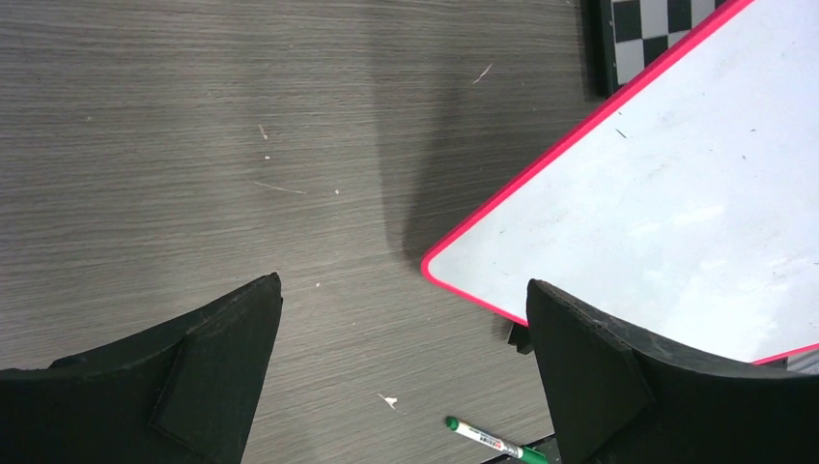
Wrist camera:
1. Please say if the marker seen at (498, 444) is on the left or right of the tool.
right
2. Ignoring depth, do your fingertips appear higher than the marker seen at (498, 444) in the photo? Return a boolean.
true
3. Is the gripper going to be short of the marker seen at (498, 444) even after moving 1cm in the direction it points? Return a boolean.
true
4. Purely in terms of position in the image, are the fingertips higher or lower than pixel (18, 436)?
higher
